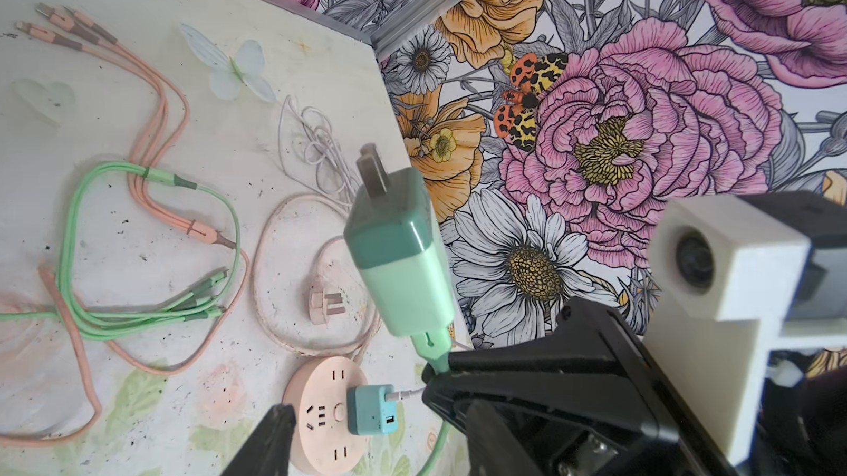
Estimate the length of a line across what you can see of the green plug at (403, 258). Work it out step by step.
Real size ~ 2.8 cm
Endpoints: (360, 272), (443, 246)
Apparent size = sqrt((443 - 360)**2 + (272 - 246)**2) = 87 px
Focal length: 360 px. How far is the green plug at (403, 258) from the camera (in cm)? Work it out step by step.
Distance from the camera = focal length * real size / apparent size = 360 * 2.8 / 87 = 11.6 cm
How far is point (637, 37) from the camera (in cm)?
52.7
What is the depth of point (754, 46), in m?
0.460
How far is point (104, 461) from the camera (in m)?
0.237
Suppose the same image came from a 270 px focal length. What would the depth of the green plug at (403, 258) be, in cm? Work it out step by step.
Distance from the camera = focal length * real size / apparent size = 270 * 2.8 / 87 = 8.7 cm
